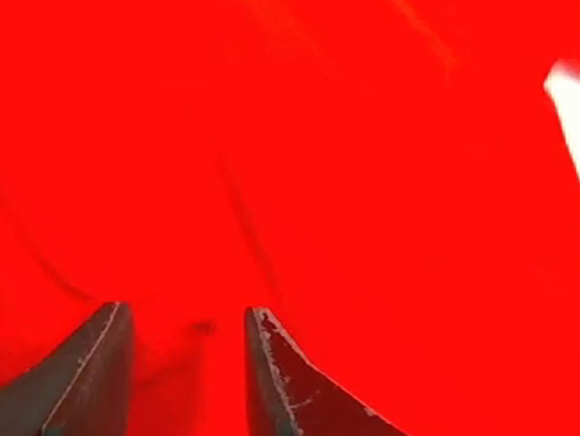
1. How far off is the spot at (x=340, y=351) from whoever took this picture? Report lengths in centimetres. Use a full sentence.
In camera coordinates, the spot at (x=340, y=351) has a depth of 18.9 centimetres.
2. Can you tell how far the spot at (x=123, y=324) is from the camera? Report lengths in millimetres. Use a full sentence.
Looking through the camera, the spot at (x=123, y=324) is about 131 millimetres away.
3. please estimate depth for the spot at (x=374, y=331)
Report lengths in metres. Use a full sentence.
The spot at (x=374, y=331) sits 0.193 metres from the camera.
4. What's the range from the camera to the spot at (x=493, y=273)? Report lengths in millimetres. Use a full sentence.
Measured from the camera, the spot at (x=493, y=273) is 209 millimetres away.
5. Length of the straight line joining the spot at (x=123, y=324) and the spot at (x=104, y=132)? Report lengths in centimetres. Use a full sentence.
The direct distance between the spot at (x=123, y=324) and the spot at (x=104, y=132) works out to 5.9 centimetres.
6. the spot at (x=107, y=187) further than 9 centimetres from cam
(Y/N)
Y
